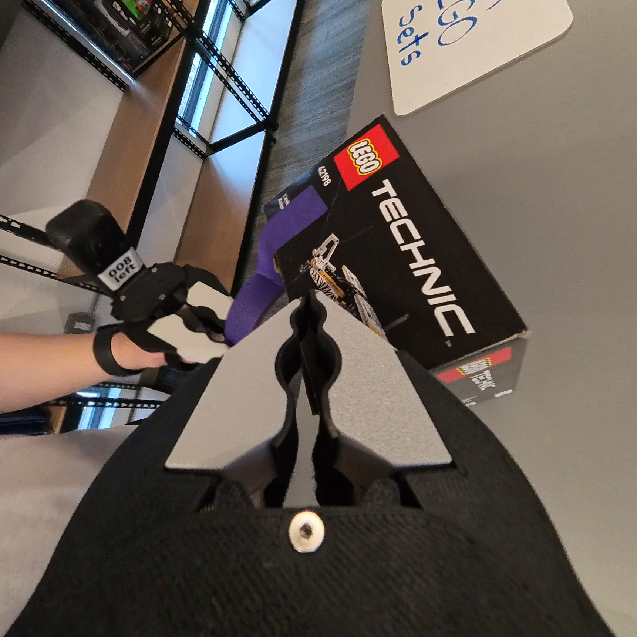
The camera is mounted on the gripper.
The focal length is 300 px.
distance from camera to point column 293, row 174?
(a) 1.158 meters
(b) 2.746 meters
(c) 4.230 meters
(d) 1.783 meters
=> d
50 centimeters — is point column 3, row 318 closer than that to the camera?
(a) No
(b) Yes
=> a
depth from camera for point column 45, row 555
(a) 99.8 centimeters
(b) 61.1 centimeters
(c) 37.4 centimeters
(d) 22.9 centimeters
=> d
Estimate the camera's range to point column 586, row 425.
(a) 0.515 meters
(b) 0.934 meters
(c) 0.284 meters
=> c
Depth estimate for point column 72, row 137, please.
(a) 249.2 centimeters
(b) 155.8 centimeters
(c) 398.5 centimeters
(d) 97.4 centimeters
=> b
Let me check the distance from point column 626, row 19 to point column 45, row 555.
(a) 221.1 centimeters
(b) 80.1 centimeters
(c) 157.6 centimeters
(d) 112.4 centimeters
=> b
